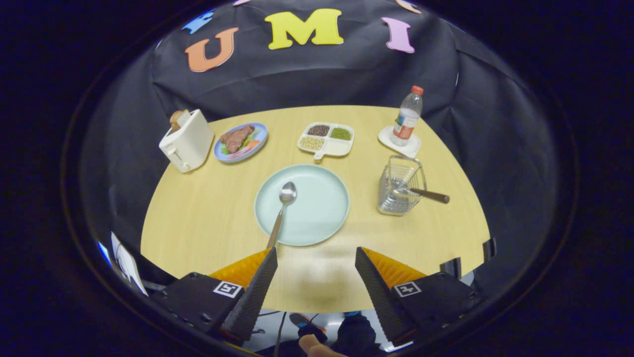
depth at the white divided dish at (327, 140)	47.3 centimetres.
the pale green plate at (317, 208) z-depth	33.9 centimetres.
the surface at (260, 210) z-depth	32.4 centimetres.
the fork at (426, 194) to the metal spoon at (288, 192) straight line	27.9 centimetres.
